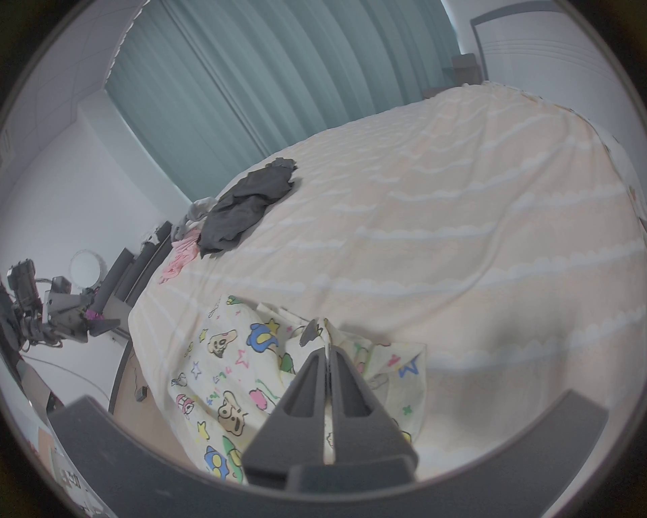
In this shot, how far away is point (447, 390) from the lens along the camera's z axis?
0.323ft

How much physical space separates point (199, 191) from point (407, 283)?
2702 mm

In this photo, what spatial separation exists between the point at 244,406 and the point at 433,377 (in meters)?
0.167

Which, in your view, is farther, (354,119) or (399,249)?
(354,119)

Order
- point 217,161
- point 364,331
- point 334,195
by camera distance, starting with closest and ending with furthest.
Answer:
point 364,331 → point 334,195 → point 217,161

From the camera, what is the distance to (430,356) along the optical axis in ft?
0.399

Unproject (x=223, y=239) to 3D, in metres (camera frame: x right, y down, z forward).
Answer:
(-0.242, -0.047, 0.387)

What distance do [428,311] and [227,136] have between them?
1990mm

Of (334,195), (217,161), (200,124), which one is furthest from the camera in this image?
(217,161)

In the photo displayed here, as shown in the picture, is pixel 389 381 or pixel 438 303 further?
pixel 438 303

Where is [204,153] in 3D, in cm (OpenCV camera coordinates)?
(-131.0, -116.2, 151.9)

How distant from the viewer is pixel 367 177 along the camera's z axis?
0.334 m

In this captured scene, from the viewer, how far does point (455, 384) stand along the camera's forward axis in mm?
98

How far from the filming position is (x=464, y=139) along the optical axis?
241 millimetres

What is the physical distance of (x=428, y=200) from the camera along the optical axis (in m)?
0.223

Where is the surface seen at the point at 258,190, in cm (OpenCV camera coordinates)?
(-17.1, -18.2, 42.8)

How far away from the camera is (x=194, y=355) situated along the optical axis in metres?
0.185

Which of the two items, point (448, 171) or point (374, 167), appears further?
point (374, 167)

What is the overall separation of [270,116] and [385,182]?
1.480 m

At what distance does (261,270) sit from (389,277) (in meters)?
0.214

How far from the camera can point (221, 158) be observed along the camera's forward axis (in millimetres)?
1550

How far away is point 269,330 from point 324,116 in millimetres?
1517

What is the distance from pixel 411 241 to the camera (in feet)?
0.653
